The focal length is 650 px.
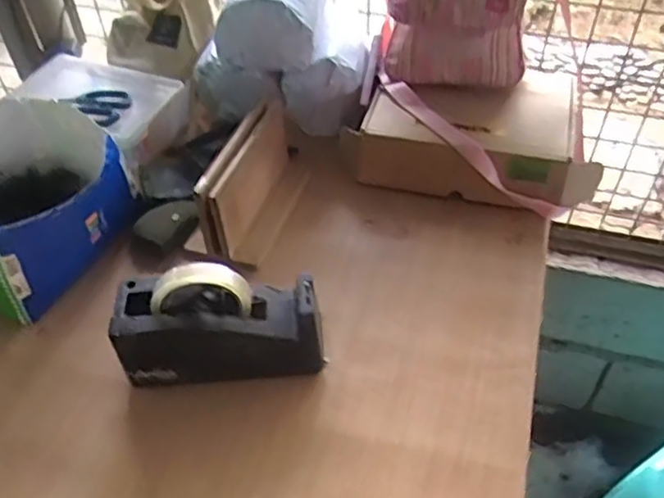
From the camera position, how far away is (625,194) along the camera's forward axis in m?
1.24

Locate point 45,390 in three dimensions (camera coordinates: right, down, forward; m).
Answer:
(-0.305, 0.151, 0.691)

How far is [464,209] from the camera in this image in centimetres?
87.5

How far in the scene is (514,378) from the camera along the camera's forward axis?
68.6 centimetres

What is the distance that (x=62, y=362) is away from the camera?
28.17 inches

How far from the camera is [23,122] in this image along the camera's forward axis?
2.887 feet

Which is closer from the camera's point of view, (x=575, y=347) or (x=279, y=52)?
(x=279, y=52)

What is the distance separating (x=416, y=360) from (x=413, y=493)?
152mm

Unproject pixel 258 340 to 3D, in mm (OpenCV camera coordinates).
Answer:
(-73, 91, 648)

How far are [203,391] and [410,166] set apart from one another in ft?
1.36

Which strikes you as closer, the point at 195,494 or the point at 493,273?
the point at 195,494

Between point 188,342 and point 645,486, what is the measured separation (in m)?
0.69

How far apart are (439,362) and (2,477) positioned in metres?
0.45

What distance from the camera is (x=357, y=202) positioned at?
2.899ft

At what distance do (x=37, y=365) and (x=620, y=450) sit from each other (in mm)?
1359

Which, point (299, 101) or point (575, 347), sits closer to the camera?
point (299, 101)

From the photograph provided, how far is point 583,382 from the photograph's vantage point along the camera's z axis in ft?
4.98

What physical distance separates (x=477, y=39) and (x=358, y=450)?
0.57m

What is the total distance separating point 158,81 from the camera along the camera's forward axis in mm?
995

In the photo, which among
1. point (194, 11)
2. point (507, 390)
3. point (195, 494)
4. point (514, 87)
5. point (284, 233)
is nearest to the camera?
point (195, 494)

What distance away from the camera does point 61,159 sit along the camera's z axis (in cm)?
92.3

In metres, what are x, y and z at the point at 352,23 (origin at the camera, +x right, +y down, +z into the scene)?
(0.035, -0.376, 1.081)

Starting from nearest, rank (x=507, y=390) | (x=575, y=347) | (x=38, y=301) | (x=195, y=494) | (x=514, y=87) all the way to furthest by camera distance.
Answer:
(x=195, y=494), (x=507, y=390), (x=38, y=301), (x=514, y=87), (x=575, y=347)
